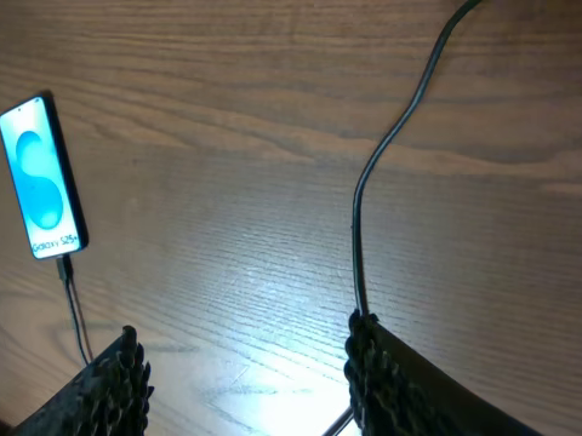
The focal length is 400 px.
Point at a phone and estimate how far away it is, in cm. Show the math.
Location: (30, 128)
Opposite edges: (23, 102), (62, 253)
Apparent size = √((62 − 23)² + (253 − 102)²) = 156 px
True size ≈ 15.6 cm
Distance = focal length × true size / apparent size = 400 × 15.6 / 156 = 40.0 cm
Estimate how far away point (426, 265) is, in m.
0.273
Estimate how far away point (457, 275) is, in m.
0.266
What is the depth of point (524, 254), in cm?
24.9
